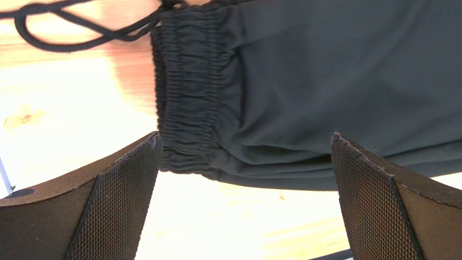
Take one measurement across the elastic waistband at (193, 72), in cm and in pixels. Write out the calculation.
Actual size ≈ 13.3 cm
Edges: (189, 7), (200, 173)
Size in pixels = √((200 − 189)² + (173 − 7)²) = 166 px
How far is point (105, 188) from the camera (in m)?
0.090
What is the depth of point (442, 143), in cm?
30.1
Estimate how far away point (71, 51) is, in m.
0.215
